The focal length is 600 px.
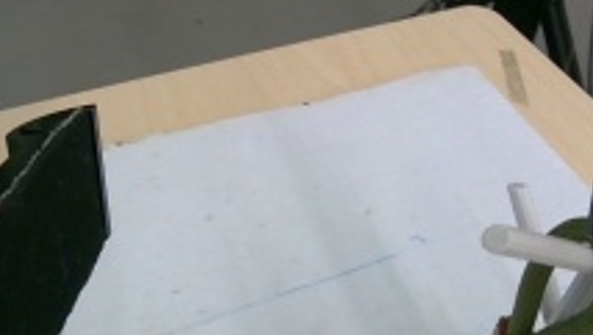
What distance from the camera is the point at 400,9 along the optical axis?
63.86 inches

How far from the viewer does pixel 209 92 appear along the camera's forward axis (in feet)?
1.422

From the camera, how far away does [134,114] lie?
415 mm

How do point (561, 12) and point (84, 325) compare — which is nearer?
point (84, 325)

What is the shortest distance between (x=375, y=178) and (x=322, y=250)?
0.204ft

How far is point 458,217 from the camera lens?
351 millimetres

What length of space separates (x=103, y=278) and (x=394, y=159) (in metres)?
0.184

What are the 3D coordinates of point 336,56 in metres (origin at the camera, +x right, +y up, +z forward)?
(0.032, 0.088, 0.469)

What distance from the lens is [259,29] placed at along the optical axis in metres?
1.547

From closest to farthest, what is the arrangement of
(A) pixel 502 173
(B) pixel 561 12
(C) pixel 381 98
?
1. (A) pixel 502 173
2. (C) pixel 381 98
3. (B) pixel 561 12

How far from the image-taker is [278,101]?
0.426 metres

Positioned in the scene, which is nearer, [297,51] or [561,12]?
[297,51]

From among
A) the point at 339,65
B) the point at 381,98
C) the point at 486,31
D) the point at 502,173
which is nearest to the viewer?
the point at 502,173

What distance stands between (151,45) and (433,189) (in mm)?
1253

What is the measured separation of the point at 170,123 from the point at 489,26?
28.5 centimetres

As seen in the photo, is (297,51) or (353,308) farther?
(297,51)

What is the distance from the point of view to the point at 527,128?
0.404 metres

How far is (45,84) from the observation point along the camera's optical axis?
1.386 m

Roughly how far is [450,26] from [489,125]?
0.451 ft

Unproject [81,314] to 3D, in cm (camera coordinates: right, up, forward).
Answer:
(-10.7, -7.2, 30.4)

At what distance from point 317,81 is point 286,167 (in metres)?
0.098

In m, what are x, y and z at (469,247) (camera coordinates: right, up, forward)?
(0.095, -0.043, 0.336)

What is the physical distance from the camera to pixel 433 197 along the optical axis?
360 millimetres
